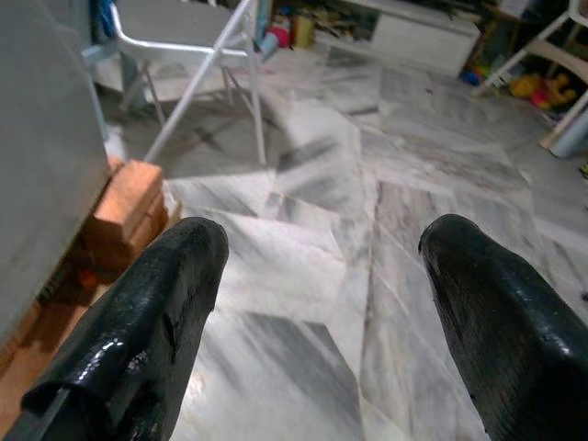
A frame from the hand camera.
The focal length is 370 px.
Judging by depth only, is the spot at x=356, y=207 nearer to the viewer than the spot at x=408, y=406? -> No
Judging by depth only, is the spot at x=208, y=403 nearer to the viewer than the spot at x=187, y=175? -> Yes
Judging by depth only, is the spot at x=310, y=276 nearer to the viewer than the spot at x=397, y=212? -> Yes
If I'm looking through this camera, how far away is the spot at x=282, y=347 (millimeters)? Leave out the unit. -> 878
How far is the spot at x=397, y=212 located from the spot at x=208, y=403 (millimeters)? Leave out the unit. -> 846
